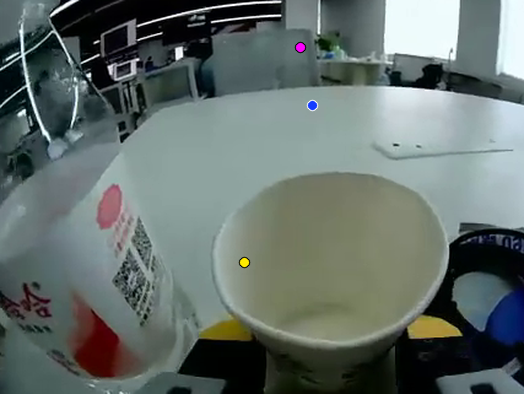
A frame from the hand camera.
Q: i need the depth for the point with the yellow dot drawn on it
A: 0.091 m
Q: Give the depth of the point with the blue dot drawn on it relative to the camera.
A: 0.547 m
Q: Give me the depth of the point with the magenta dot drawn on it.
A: 0.968 m
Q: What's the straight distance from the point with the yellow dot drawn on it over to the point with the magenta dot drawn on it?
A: 1.106 m
